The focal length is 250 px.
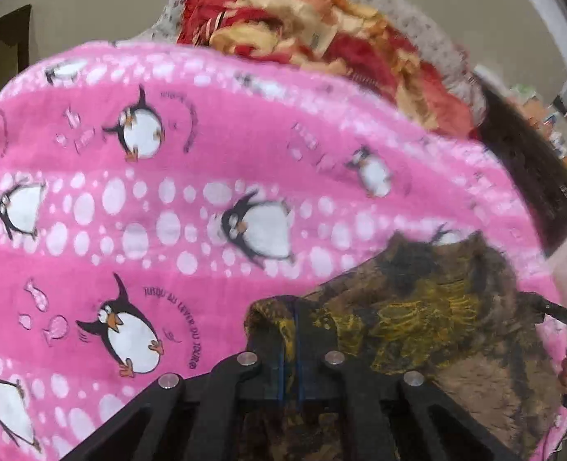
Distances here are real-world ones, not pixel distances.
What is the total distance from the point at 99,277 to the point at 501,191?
2.129ft

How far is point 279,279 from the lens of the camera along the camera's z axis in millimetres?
169

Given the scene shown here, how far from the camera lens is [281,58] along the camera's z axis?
0.296m

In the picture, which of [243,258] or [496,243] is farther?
[496,243]

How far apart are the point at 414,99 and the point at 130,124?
2.674 ft

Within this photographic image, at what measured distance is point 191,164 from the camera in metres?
0.157

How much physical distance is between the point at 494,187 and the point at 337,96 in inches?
15.89

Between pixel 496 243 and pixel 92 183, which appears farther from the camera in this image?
pixel 496 243

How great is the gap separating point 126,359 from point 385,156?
257mm

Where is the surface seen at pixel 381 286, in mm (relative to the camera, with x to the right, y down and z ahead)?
(70, 40, 169)

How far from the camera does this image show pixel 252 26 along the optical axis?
0.313 meters

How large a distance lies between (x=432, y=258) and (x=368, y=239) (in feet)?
0.222

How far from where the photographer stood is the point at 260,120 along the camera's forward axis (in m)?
0.173

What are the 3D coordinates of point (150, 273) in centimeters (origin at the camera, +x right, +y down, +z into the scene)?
(-8.1, 2.5, 13.8)

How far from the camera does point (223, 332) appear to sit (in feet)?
0.454

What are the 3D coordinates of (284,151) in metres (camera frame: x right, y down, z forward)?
(0.001, -0.057, 0.178)

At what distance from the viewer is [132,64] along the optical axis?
0.149 meters

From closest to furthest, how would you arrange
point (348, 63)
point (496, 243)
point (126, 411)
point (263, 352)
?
point (126, 411) < point (263, 352) < point (496, 243) < point (348, 63)

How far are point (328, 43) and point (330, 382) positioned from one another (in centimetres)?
65.4

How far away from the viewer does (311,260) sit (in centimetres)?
18.1

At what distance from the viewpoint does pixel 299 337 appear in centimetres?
8.8

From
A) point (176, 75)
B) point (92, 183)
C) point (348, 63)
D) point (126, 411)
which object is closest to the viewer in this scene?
point (126, 411)
